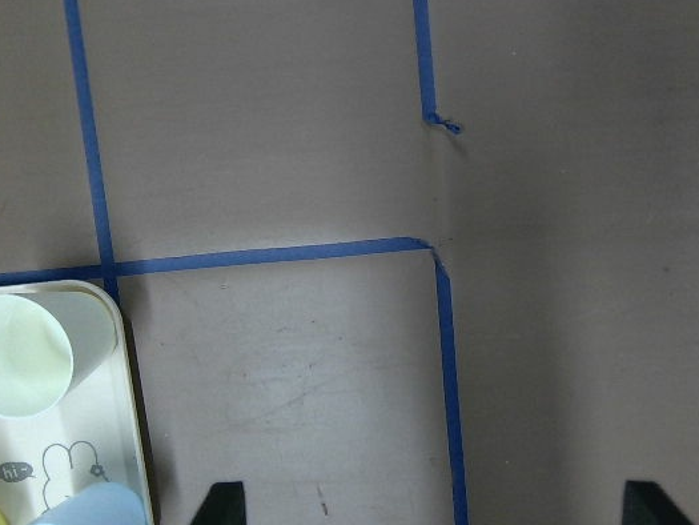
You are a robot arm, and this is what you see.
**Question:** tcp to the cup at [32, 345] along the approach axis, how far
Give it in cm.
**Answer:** 28.5 cm

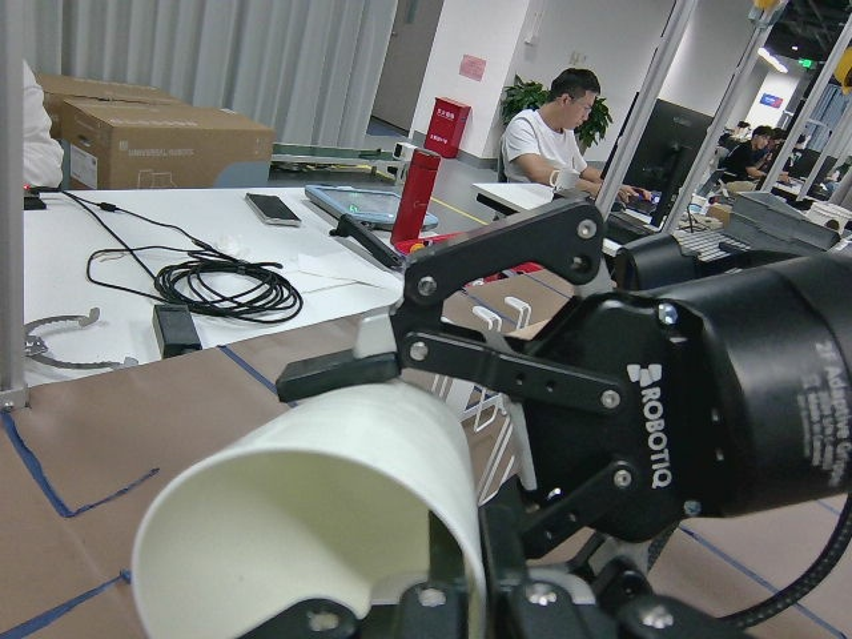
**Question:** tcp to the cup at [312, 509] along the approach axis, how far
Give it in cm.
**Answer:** 3.0 cm

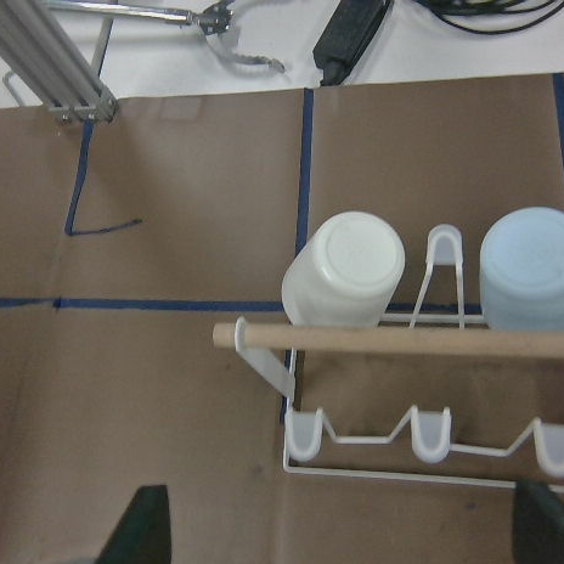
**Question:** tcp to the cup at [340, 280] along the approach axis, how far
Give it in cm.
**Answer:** 16.9 cm

